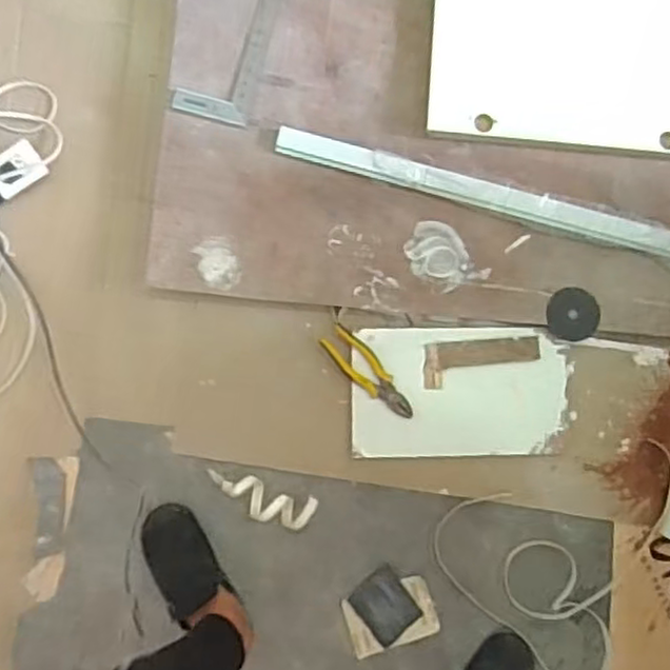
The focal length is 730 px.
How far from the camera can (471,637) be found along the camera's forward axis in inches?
52.28

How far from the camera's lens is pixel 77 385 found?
134.1 centimetres

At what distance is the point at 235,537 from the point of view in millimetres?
1334

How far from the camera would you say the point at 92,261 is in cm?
130.8

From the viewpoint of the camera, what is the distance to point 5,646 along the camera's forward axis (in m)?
1.32

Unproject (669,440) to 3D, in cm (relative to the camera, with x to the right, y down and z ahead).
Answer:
(63.2, 20.0, 136.0)

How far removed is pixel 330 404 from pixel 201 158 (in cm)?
49.5

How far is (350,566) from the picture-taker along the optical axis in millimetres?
1330

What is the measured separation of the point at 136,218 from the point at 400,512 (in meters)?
0.71

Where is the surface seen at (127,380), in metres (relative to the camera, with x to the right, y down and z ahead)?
(-0.374, 0.082, 1.344)

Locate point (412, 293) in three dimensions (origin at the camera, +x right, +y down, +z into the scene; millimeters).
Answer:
(142, -76, 1326)

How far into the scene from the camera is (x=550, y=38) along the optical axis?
4.221ft

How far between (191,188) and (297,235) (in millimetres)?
204

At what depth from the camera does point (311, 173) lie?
1.33 m

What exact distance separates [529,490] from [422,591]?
267 millimetres

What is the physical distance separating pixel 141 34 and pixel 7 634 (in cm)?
110.5

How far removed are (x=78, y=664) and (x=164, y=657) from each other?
0.48 metres

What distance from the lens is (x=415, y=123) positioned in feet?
4.31
